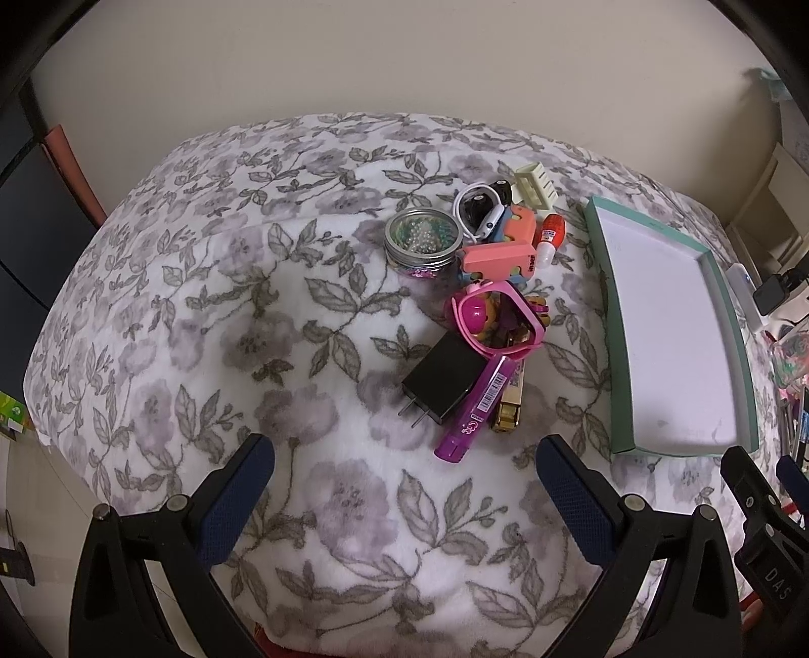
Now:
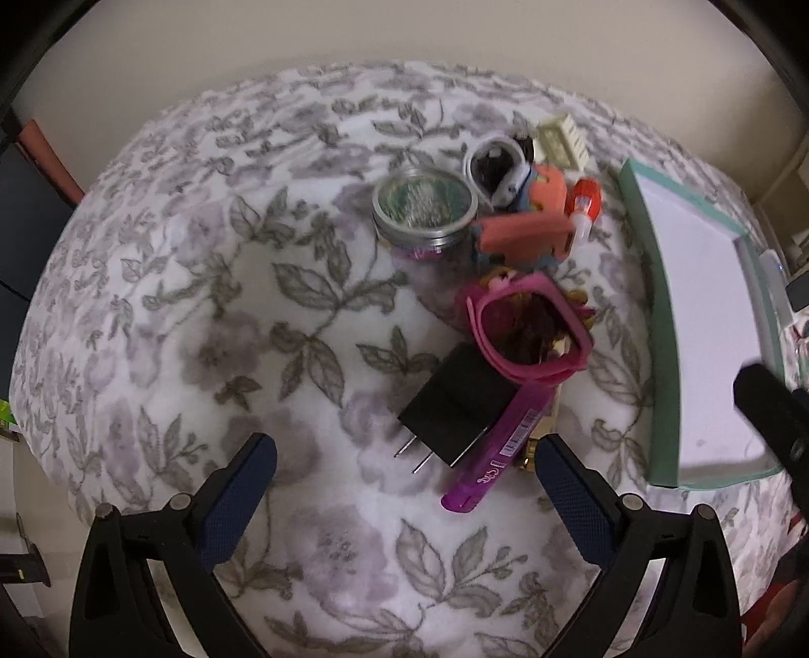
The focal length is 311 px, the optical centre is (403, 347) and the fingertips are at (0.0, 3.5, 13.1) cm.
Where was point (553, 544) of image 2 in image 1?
[529, 499]
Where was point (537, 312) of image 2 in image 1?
[504, 311]
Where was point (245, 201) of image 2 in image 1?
[282, 228]
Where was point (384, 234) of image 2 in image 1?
[393, 258]
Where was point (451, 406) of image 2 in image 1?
[439, 375]
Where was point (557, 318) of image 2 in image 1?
[519, 314]
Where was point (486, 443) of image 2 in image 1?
[467, 402]
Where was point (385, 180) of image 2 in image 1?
[393, 218]
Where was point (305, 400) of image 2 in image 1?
[328, 378]
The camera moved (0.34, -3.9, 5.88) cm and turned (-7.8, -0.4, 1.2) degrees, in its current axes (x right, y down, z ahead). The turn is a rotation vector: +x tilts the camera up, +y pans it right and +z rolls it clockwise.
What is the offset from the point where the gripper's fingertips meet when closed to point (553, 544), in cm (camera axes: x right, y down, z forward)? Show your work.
Same point in image 1: (529, 499)
Lens distortion: too large to triangulate
Depth ≈ 14.3 cm
Right of the camera ≈ 9.0 cm
Down from the camera ≈ 11.8 cm
Offset = (right, down, depth) − fingertips = (9.0, 11.8, 14.3) − (0.0, 3.5, 13.1) = (9.0, 8.3, 1.2) cm
Would the fingertips close on that exact spot? no
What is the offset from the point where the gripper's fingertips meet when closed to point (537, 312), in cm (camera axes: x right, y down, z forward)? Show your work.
Same point in image 1: (504, 311)
Lens distortion: small
With the camera's turn undone = (504, 311) rotated by (7.8, 0.4, -1.2) degrees = (508, 265)
Shift in y = 265 − 312 = -47 px
Pixels from centre = 265 − 347 = -82 px
Depth = (focal length × move down − pixels from centre × move ahead) / shift = (311 × (-3.9) − (-82) × 5.88) / (-47) = (-1212.9 − (-482.16)) / (-47) = -730.74 / (-47) = 15.5 cm
Right of the camera ≈ 7.2 cm
Down from the camera ≈ -1.9 cm
Offset = (right, down, depth) − fingertips = (7.2, -1.9, 15.5) − (0.0, 3.5, 13.1) = (7.2, -5.4, 2.4) cm
Would the fingertips close on that exact spot? no
